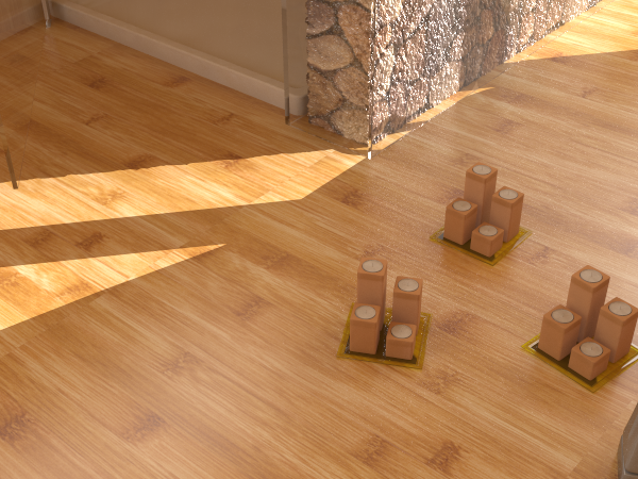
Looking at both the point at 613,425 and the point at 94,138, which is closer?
the point at 613,425

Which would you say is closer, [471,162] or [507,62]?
[471,162]

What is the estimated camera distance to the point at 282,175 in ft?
6.63

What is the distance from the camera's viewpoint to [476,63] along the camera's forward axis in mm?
2270

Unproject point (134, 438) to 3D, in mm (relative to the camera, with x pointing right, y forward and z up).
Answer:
(-281, 1419, -303)

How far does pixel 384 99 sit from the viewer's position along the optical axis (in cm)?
202

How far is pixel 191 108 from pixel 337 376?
98 centimetres

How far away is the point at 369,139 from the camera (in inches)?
80.4

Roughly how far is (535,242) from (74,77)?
1.28 metres

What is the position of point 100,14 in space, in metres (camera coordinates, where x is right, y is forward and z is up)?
(-0.61, 2.62, 0.63)

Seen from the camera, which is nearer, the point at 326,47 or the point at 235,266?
the point at 235,266

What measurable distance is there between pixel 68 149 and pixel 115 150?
110 mm

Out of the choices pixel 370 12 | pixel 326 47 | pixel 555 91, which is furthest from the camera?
pixel 555 91

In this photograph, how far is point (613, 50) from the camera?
2.48 m

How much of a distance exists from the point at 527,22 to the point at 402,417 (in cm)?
130

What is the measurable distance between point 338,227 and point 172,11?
1.16 metres

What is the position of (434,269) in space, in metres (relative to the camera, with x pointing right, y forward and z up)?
(0.21, 1.75, -0.06)

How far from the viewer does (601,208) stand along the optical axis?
1906mm

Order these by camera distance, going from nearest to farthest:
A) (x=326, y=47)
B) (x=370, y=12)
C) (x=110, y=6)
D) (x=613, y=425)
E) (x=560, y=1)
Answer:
(x=613, y=425), (x=370, y=12), (x=326, y=47), (x=560, y=1), (x=110, y=6)

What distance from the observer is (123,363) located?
155cm

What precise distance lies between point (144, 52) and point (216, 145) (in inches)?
21.8

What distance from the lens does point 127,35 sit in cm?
254

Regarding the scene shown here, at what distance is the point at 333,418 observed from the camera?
1451mm
